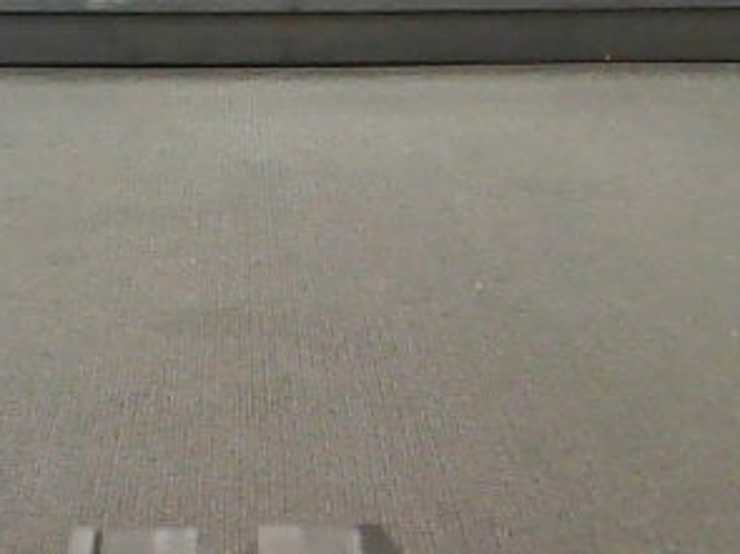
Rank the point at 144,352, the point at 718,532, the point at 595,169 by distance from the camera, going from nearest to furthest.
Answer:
the point at 718,532 → the point at 144,352 → the point at 595,169

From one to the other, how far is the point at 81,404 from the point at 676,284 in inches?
11.00

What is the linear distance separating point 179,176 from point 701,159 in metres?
0.307

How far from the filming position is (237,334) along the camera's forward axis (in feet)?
1.715

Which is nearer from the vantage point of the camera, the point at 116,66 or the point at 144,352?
the point at 144,352

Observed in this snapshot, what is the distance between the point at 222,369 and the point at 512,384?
11.4cm

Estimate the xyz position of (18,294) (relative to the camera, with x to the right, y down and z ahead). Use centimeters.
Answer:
(-16.2, 0.8, 56.0)

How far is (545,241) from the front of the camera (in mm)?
634

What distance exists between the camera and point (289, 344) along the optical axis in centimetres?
51.7

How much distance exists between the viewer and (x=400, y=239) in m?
0.633

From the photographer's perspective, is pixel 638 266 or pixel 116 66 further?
pixel 116 66

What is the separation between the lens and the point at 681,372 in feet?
1.652

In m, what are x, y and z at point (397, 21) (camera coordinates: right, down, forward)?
(0.021, -0.197, 0.966)

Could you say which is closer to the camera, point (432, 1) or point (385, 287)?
point (385, 287)

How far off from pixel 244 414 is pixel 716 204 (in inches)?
13.21

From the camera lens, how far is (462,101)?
0.894 m

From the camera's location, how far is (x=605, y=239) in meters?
0.639

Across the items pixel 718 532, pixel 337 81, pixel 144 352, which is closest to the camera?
pixel 718 532

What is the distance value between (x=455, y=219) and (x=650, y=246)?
0.323 ft

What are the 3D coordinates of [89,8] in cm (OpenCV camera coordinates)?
(-21.5, -20.7, 93.7)

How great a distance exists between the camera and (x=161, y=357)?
50.1 centimetres

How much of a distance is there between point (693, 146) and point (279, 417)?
16.72 inches

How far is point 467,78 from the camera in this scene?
3.173ft
